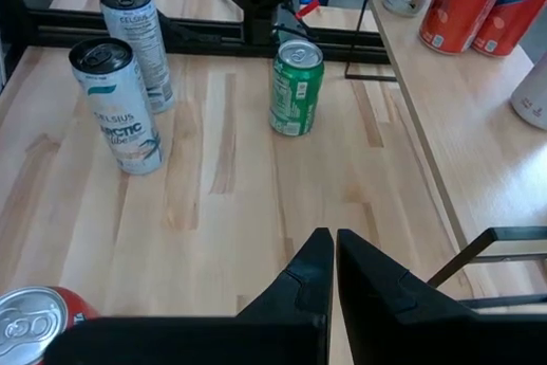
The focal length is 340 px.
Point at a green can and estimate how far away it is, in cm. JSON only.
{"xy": [297, 64], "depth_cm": 40.7}
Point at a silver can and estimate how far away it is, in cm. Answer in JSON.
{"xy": [139, 31], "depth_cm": 38.4}
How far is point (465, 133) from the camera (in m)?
0.344
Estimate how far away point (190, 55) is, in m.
0.574
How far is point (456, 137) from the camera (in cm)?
34.0
